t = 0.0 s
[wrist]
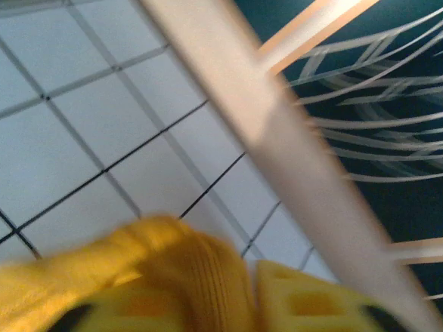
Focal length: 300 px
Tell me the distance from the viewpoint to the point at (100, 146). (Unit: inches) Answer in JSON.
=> {"result_in": 13.2}
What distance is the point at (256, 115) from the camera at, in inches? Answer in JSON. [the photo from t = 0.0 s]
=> {"result_in": 17.7}
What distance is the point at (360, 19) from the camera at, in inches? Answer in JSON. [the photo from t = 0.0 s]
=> {"result_in": 12.5}
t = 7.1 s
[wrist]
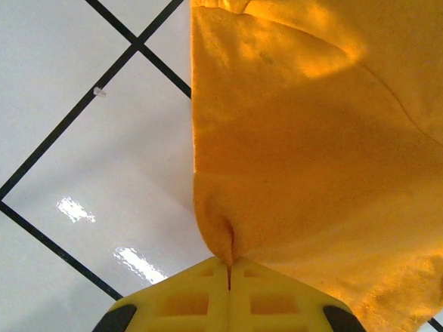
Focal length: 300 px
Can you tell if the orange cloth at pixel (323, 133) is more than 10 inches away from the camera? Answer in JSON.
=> {"result": false}
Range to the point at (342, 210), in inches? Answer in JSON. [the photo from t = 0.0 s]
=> {"result_in": 18.0}
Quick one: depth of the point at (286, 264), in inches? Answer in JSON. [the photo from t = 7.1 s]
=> {"result_in": 5.5}
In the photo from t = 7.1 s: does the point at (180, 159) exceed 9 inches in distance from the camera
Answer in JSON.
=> {"result": false}
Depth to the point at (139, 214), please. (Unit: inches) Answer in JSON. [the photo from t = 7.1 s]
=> {"result_in": 5.8}
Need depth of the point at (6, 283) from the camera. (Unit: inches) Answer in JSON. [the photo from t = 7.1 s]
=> {"result_in": 5.7}
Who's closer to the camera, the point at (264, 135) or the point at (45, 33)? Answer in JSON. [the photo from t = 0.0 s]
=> {"result": "point at (45, 33)"}
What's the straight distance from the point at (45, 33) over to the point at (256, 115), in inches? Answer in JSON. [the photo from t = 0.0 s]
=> {"result_in": 11.3}
